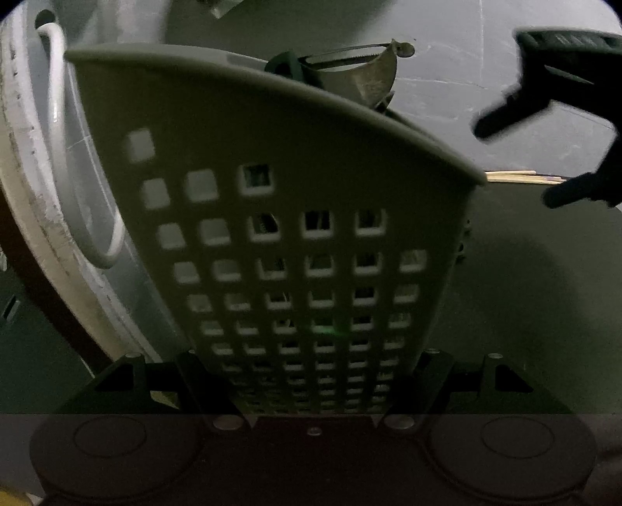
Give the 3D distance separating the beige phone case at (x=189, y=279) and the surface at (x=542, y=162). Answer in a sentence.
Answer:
I can't tell, because I don't see any beige phone case.
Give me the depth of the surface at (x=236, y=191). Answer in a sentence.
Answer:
It's about 1.9in away.
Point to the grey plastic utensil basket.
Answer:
(x=296, y=218)
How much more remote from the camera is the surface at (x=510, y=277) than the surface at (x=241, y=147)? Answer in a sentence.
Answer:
The surface at (x=510, y=277) is 7.9in farther back.
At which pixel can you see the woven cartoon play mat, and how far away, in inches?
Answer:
There isn't a woven cartoon play mat in this view.
